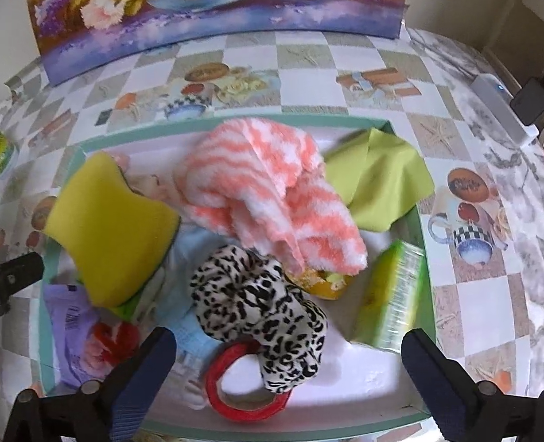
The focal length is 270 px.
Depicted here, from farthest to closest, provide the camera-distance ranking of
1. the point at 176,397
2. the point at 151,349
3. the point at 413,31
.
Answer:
the point at 413,31 > the point at 176,397 > the point at 151,349

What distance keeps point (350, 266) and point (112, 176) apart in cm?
16.1

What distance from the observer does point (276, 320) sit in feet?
0.407

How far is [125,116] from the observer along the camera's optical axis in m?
0.268

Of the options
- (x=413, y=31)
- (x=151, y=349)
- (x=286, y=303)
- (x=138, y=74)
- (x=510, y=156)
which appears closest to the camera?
(x=151, y=349)

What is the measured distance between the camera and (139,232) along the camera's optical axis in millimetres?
143

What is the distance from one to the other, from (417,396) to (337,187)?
0.534 feet

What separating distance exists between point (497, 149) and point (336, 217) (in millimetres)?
271

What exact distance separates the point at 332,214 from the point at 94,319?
176 millimetres

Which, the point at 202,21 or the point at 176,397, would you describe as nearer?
the point at 176,397

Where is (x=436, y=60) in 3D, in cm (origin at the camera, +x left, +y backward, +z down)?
(-24.2, -30.5, -25.5)

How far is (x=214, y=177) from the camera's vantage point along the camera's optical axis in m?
0.118

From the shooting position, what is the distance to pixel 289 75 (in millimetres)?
275

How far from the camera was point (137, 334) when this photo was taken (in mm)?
155

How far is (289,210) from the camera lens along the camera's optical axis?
15.8 cm

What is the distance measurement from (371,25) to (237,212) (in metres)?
0.371

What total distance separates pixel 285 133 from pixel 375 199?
76 millimetres

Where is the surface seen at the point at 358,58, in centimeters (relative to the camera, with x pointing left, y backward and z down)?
(-10.5, -28.9, -20.9)

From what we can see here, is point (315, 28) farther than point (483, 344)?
Yes

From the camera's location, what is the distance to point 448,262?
0.189 meters

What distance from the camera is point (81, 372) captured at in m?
0.132

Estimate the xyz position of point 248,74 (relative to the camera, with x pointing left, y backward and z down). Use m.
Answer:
(0.028, -0.279, -0.168)

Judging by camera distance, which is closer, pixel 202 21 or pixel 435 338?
pixel 435 338
